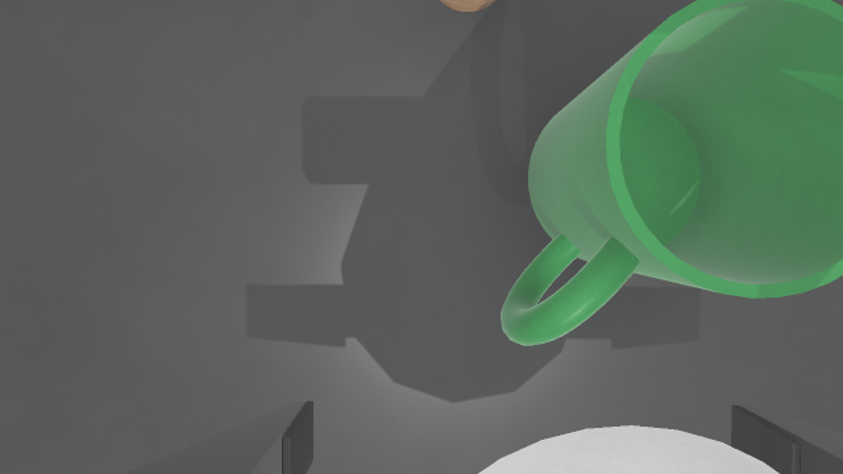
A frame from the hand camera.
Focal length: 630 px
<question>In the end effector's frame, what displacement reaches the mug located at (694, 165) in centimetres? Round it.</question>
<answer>Head 8 centimetres right, 7 centimetres up and 9 centimetres forward.</answer>
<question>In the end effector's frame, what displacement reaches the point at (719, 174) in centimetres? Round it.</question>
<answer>Head 8 centimetres right, 7 centimetres up and 8 centimetres forward.</answer>
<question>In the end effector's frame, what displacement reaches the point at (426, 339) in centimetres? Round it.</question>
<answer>Head 2 centimetres left, 0 centimetres up and 10 centimetres forward.</answer>
